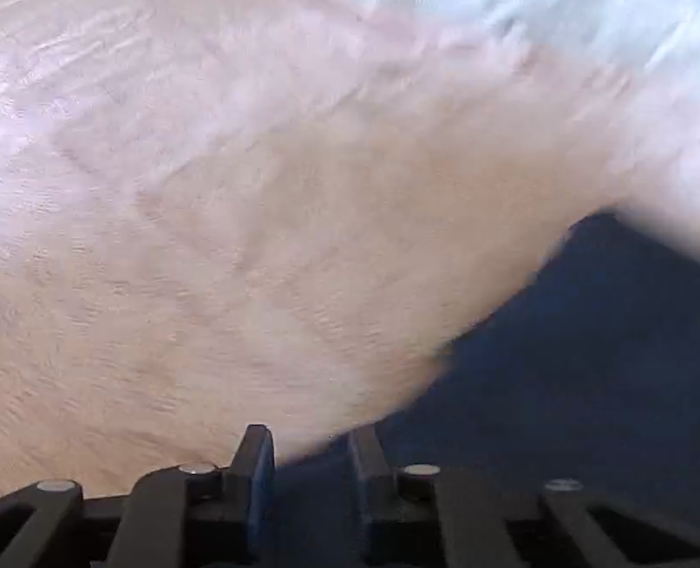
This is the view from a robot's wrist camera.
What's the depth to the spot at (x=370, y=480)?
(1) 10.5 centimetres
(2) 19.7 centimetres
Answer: (1)
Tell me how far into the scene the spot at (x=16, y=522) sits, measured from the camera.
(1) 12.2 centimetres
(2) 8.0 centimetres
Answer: (2)
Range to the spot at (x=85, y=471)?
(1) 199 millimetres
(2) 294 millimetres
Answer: (1)
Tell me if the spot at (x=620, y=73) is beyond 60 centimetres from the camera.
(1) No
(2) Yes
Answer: (1)
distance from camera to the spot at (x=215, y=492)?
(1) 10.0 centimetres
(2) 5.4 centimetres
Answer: (1)
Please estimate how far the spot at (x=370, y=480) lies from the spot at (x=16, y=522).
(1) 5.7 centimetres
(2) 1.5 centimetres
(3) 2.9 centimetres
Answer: (1)
